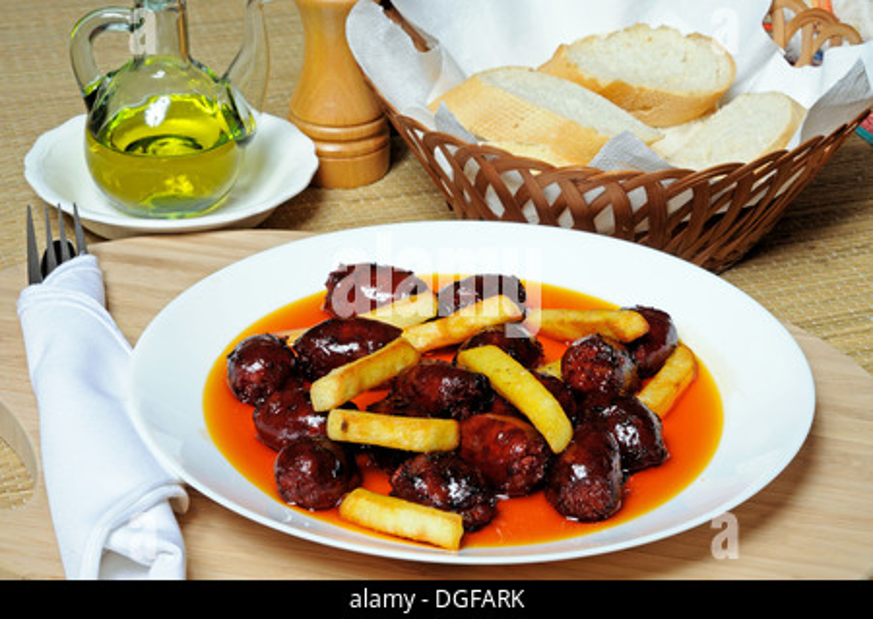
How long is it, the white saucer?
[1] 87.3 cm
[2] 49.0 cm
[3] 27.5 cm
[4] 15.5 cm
4
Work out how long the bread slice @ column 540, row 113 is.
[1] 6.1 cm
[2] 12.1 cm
2
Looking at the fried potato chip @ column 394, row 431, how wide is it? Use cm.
1.2 cm
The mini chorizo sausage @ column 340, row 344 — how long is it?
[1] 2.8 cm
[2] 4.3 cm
2
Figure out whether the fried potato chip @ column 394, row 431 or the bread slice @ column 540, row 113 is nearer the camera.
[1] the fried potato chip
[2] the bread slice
1
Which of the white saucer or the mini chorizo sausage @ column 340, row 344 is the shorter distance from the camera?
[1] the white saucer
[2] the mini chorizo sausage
2
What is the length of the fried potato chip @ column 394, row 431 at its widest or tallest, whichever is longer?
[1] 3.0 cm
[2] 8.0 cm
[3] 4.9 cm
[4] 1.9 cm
3
